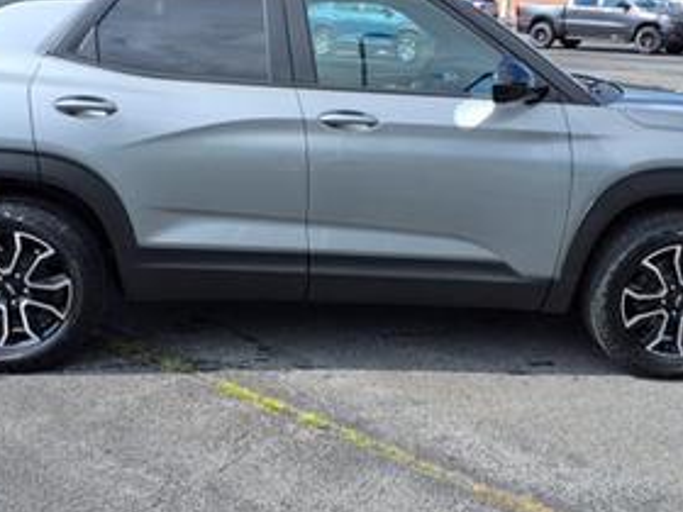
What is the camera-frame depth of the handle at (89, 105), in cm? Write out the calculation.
Opposite edges: (54, 106), (117, 106)
Real span parallel to the image plane ≈ 23.3 cm
Apparent span = 117 - 54 = 63 px
Focal length ≈ 960 px
Distance = focal length × real span / apparent span = 960 × 23.3 / 63 = 355.0 cm
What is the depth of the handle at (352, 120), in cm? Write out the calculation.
Opposite edges: (318, 118), (379, 121)
Real span parallel to the image plane ≈ 23.2 cm
Apparent span = √((379 - 318)² + (121 - 118)²) = 61 px
Distance = focal length × real span / apparent span = 960 × 23.2 / 61 = 365.1 cm
